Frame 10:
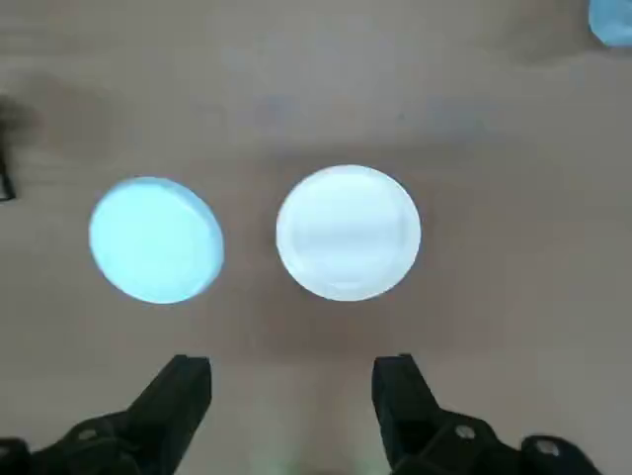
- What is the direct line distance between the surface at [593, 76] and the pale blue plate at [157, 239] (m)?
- 0.561 m
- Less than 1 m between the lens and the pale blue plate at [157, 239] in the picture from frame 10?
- yes
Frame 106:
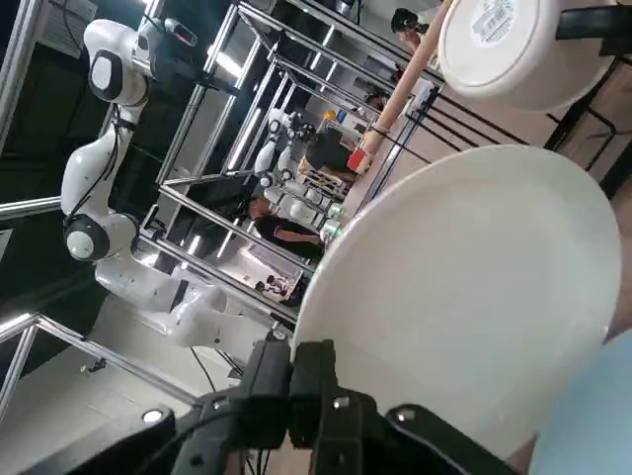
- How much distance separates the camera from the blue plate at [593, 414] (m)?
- 0.183 m
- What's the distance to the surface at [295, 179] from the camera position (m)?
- 3.899 m
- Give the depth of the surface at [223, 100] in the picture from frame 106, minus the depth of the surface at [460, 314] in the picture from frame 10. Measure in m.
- 4.528 m
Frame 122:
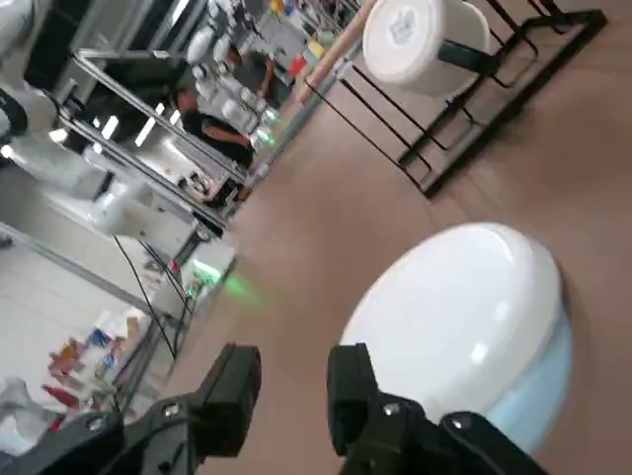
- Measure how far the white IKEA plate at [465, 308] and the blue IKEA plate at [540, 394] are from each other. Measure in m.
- 0.062 m
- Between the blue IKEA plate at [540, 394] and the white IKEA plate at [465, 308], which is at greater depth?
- the white IKEA plate
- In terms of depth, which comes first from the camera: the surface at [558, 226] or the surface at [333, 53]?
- the surface at [558, 226]
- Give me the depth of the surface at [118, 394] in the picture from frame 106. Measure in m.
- 5.075 m
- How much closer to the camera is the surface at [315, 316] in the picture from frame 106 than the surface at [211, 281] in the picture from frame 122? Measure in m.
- 0.963 m
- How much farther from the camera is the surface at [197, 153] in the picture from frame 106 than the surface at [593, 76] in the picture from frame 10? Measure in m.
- 4.605 m
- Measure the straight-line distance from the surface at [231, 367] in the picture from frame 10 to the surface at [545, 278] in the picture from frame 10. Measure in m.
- 0.476 m
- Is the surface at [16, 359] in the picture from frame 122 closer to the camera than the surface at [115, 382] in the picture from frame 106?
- yes
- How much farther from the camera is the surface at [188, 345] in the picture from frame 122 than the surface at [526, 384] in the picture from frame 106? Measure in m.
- 0.800 m
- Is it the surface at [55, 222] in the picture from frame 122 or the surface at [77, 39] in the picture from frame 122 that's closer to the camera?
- the surface at [77, 39] in the picture from frame 122
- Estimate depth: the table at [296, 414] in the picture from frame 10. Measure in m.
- 0.621 m
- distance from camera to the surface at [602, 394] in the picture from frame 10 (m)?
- 0.589 m
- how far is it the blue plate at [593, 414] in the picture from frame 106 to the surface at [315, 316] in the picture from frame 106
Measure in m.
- 0.148 m
